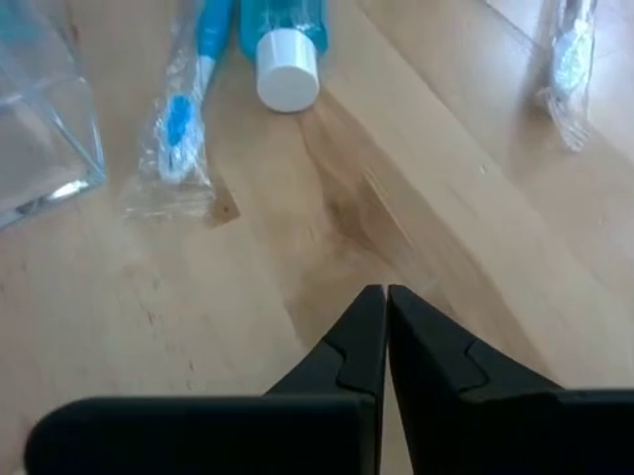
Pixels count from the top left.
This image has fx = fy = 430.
(1) Please report the distance between the lens and point column 280, row 70. Use centimeters. Answer in a sentence.
Solution: The distance between the lens and point column 280, row 70 is 15.2 centimetres.
(2) Please report the distance between the lens and the station at column 11, row 132. Use centimeters. Answer in a sentence.
Solution: The distance between the lens and the station at column 11, row 132 is 17.1 centimetres.
(3) Please report the distance between the lens and point column 238, row 156. Use centimeters. Answer in a sentence.
Solution: The distance between the lens and point column 238, row 156 is 15.8 centimetres.
(4) Please report the distance between the lens and point column 61, row 333. Use centimeters. Answer in a sentence.
Solution: The distance between the lens and point column 61, row 333 is 13.0 centimetres.
(5) Please report the distance between the lens and point column 436, row 195. Use centimeters. Answer in a sentence.
Solution: The distance between the lens and point column 436, row 195 is 14.4 centimetres.
(6) Please report the distance between the lens and point column 460, row 160. Use centimeters. Answer in a sentence.
Solution: The distance between the lens and point column 460, row 160 is 15.0 centimetres.
(7) How far away does point column 230, row 289 sit from the point where this was shot? Use centimeters. Answer in a sentence.
Solution: The camera is separated from point column 230, row 289 by 13.3 centimetres.
(8) Find the depth of point column 268, row 218. Use centimeters. Answer in a sentence.
Solution: From the lens, point column 268, row 218 is about 14.4 centimetres away.
